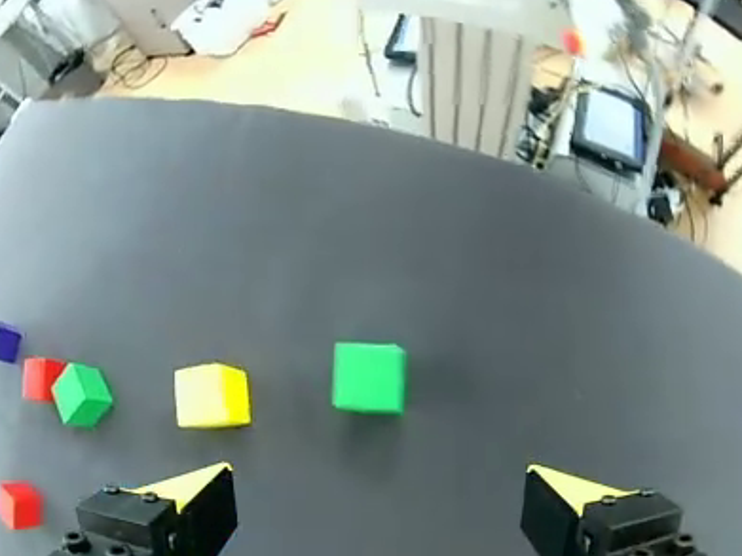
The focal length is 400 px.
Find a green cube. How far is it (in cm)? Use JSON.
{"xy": [369, 369], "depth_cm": 18.4}
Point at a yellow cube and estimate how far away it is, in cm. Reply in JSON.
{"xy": [209, 391], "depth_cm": 19.0}
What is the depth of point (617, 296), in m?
0.205
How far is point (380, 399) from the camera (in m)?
0.179
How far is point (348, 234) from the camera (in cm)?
23.6
